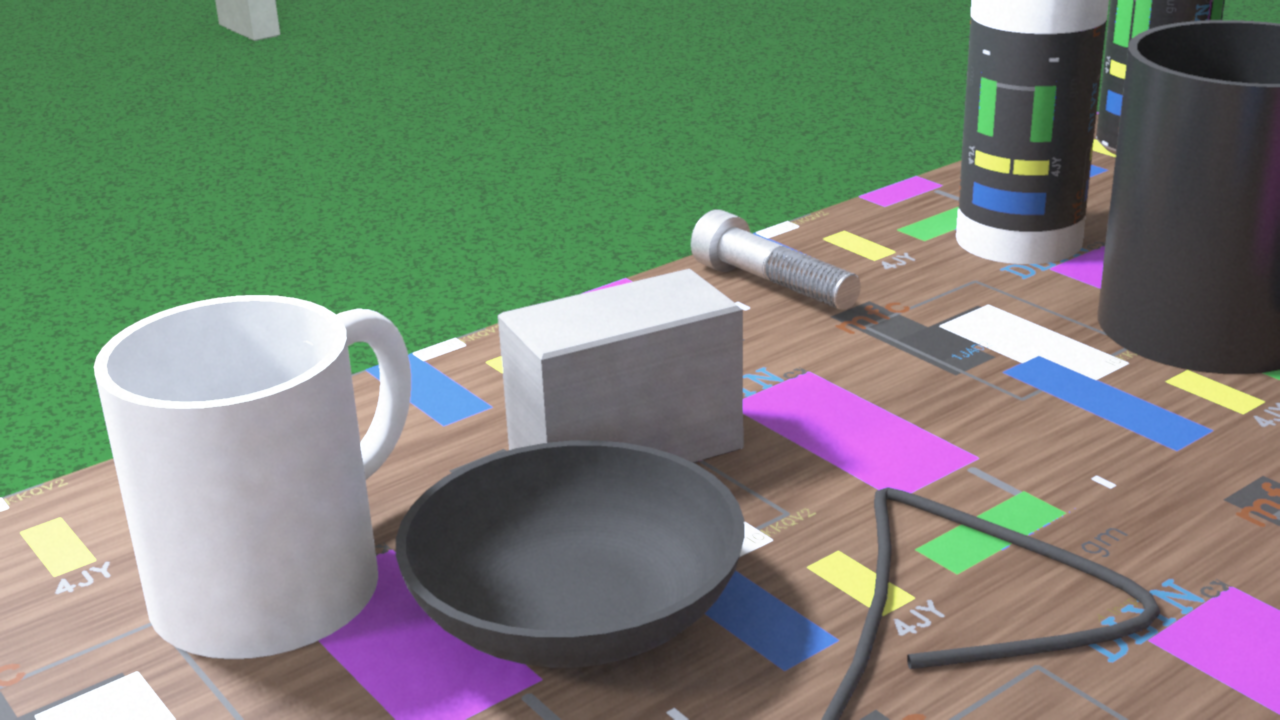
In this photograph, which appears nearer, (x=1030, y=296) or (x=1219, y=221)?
(x=1219, y=221)

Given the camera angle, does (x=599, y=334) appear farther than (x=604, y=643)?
Yes

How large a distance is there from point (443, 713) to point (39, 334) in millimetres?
1853

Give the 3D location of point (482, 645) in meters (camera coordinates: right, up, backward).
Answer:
(-0.042, -0.076, -0.414)

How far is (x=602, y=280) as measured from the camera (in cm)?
219.9

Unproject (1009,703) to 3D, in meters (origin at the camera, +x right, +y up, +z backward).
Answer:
(0.099, -0.092, -0.416)

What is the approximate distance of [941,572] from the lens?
1.543ft

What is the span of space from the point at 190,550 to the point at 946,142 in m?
2.36

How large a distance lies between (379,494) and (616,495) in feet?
0.28

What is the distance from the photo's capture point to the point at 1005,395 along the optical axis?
56.6 centimetres

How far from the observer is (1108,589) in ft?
1.51

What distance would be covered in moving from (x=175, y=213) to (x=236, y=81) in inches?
28.02

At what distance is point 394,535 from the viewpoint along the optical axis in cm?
49.8

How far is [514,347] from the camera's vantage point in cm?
50.6

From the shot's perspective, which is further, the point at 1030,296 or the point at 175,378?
the point at 1030,296

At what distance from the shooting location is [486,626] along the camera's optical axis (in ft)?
1.34

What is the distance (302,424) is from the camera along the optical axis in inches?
16.60

